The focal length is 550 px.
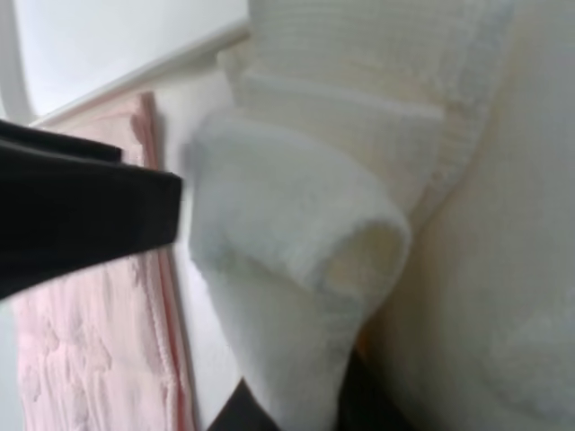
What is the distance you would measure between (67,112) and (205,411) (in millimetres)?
173

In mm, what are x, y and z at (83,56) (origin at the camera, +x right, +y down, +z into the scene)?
(-103, -81, 276)

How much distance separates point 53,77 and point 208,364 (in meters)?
0.188

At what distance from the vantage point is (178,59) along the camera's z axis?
21.0cm

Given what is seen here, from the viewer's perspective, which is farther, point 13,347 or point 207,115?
point 13,347

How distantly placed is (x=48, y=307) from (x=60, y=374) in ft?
0.141

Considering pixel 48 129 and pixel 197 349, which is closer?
pixel 197 349

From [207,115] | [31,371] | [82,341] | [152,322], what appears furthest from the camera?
[31,371]

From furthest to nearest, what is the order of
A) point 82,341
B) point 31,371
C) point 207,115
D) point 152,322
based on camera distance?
point 31,371
point 82,341
point 152,322
point 207,115

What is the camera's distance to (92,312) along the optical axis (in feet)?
0.975

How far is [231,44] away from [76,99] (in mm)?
135

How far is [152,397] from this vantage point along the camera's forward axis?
0.250 m

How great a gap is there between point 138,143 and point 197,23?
0.201 feet

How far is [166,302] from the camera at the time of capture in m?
0.241

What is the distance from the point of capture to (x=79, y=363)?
32.1 centimetres

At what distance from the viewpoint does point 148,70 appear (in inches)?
8.99

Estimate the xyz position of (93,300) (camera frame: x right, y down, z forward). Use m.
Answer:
(-0.105, 0.045, 0.295)

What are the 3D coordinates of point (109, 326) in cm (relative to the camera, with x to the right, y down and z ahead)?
(-9.2, 5.6, 28.2)

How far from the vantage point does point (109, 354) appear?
0.286 meters

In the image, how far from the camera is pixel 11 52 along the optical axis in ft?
1.152

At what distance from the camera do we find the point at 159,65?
0.725ft

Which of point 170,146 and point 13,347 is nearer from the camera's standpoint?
point 170,146

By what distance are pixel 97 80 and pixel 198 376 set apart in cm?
14.9
